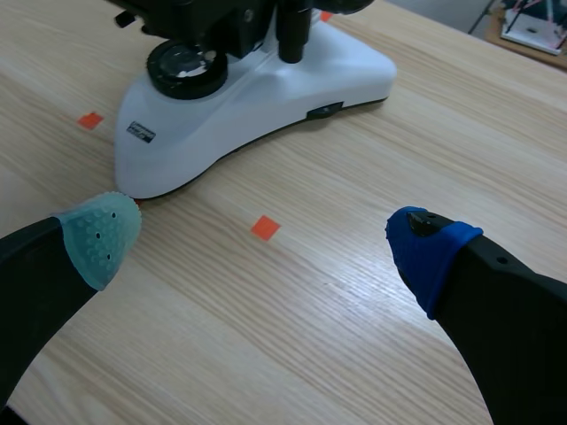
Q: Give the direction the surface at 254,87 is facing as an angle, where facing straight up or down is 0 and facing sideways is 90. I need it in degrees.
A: about 37 degrees
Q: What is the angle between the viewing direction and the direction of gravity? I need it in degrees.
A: about 29 degrees
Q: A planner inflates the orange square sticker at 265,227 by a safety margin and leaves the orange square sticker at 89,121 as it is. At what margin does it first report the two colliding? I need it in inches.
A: about 7.7 inches
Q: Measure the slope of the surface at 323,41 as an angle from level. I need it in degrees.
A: about 12 degrees
